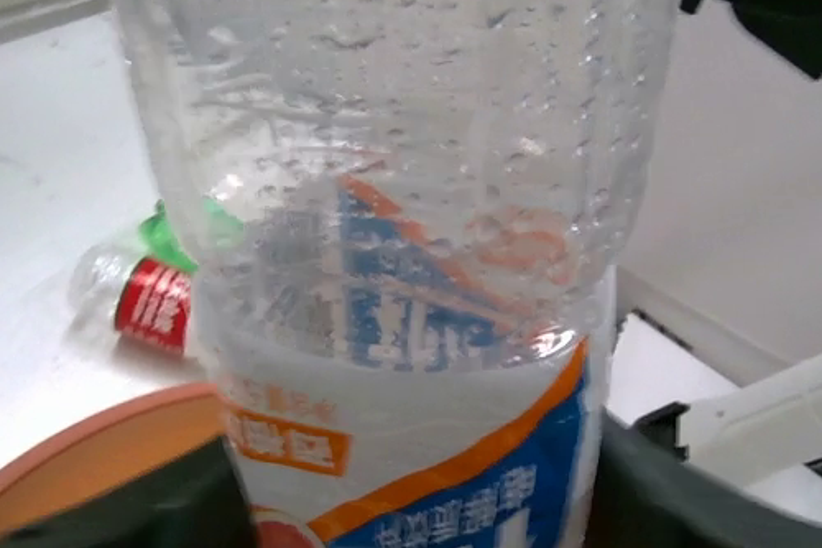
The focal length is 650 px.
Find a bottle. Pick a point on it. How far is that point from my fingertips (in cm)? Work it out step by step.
Where the fingertips would meet: at (433, 410), depth ≈ 14.9 cm
Bottle: at (127, 293), depth ≈ 46.7 cm
Ahead = object depth - fingertip depth = 46.7 - 14.9 = 31.8 cm
Right of the fingertips ≈ -23.6 cm
Down from the fingertips ≈ -5.0 cm
Total distance = √(ahead² + right² + down²) = √(31.8² + (-23.6)² + (-5.0)²) = 39.9 cm
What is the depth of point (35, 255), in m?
0.51
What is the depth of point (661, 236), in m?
0.74
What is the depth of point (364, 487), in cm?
8.4
